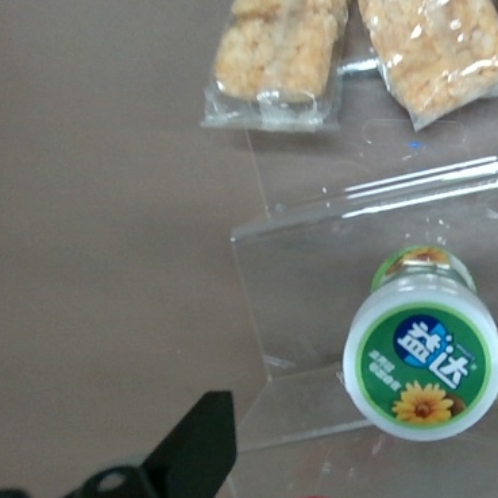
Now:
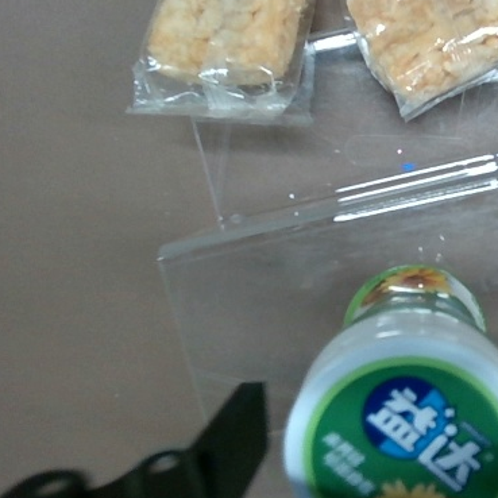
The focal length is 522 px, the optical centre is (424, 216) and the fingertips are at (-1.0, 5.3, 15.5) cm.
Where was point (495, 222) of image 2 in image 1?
[485, 214]
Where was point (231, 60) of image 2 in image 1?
[282, 85]
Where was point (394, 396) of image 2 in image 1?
[414, 327]
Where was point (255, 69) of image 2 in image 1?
[300, 93]
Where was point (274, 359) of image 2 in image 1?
[317, 316]
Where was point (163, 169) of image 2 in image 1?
[219, 167]
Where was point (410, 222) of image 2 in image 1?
[421, 213]
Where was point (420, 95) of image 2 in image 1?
[429, 113]
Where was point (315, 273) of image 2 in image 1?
[348, 251]
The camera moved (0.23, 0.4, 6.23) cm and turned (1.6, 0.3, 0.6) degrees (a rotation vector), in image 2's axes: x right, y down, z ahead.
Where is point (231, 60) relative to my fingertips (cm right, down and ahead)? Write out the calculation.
In image 1: (282, 85)
Lens distortion: small
With the camera's turn undone = (282, 85) rotated by (-1.6, -0.3, -0.6) degrees = (279, 102)
Shift in x = 279 - 231 = 48 px
Pixels from centre = 279 - 424 = -145 px
Depth = (focal length * move right - pixels from centre * move ahead) / shift = (522 * 0.23 - (-145) * 6.23) / 48 = (120.06 - (-903.35)) / 48 = 1023.41 / 48 = 21.3 cm
Right of the camera = (x - centre x) * depth / focal length = (231 - 424) * 21.3 / 522 = -7.9 cm
Down from the camera = (y - centre y) * depth / focal length = (60 - 216) * 21.3 / 522 = -6.4 cm
Offset = (right, down, depth) - fingertips = (-7.9, -6.4, 21.3) - (-1.0, 5.3, 15.5) = (-6.9, -11.7, 5.8) cm
Is that point where the fingertips would close? no
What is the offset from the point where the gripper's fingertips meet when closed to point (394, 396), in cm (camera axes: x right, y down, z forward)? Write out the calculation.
In image 1: (414, 327)
Lens distortion: small
With the camera's turn undone = (414, 327) rotated by (-1.6, -0.3, -0.6) degrees = (412, 342)
Shift in y = 342 - 396 = -54 px
Pixels from centre = 342 - 216 = 126 px
Depth = (focal length * move down - pixels from centre * move ahead) / shift = (522 * 0.4 - 126 * 6.23) / (-54) = (208.8 - 784.98) / (-54) = -576.18 / (-54) = 10.7 cm
Right of the camera = (x - centre x) * depth / focal length = (394 - 424) * 10.7 / 522 = -0.6 cm
Down from the camera = (y - centre y) * depth / focal length = (396 - 216) * 10.7 / 522 = 3.7 cm
Offset = (right, down, depth) - fingertips = (-0.6, 3.7, 10.7) - (-1.0, 5.3, 15.5) = (0.4, -1.6, -4.8) cm
Is that point where the fingertips would close? no
